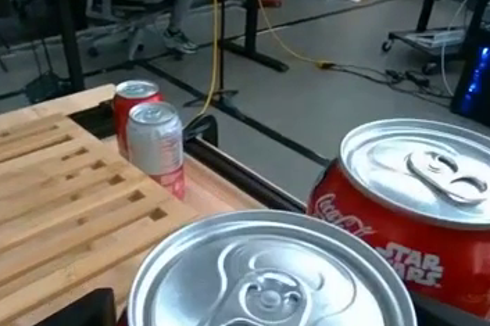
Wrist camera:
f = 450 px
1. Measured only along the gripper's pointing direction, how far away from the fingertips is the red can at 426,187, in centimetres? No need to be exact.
2 centimetres
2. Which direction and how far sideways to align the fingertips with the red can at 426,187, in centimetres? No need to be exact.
right by 4 centimetres
